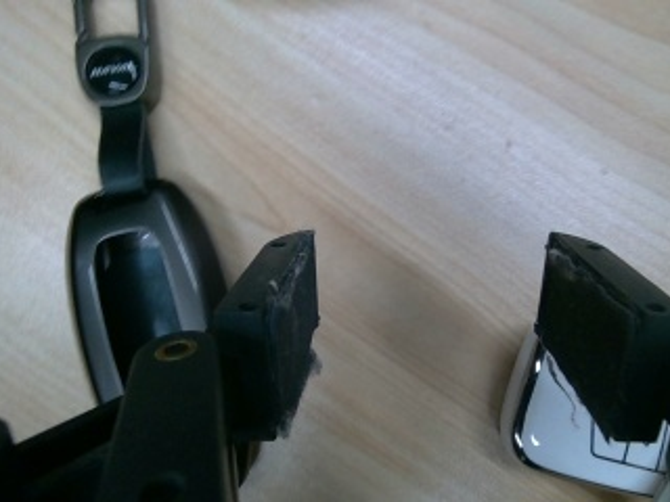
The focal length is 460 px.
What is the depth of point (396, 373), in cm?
14.0
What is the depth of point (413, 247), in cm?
14.2
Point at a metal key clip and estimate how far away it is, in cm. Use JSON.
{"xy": [114, 61], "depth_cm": 12.9}
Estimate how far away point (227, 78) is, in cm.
14.0
